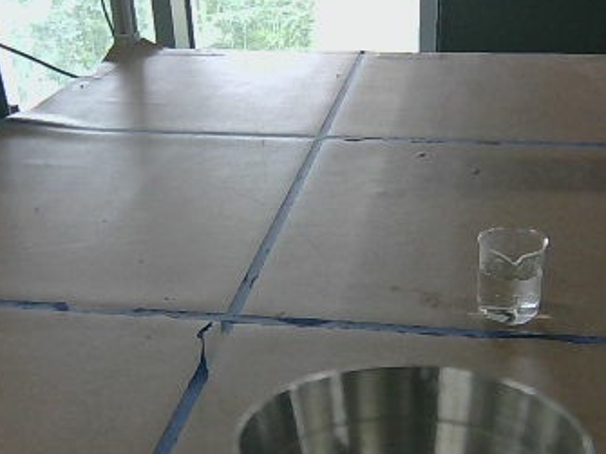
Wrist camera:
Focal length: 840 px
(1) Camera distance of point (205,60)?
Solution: 1.33 meters
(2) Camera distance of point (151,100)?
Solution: 1.15 meters
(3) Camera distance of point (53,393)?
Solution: 0.56 meters
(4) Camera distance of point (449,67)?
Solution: 1.24 meters
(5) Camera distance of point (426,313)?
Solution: 0.63 meters
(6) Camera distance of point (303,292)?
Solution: 0.67 meters
